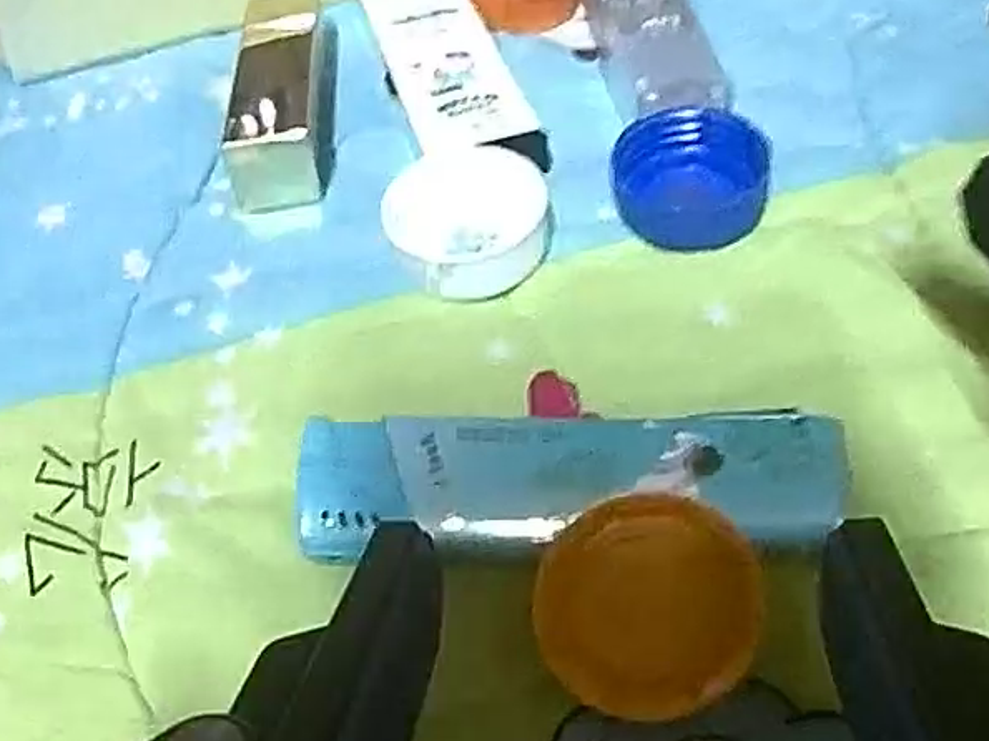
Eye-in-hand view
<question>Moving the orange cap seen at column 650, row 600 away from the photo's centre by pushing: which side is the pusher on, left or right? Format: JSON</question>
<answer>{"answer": "left"}</answer>
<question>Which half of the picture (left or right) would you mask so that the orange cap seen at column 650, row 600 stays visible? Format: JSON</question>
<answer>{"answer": "left"}</answer>
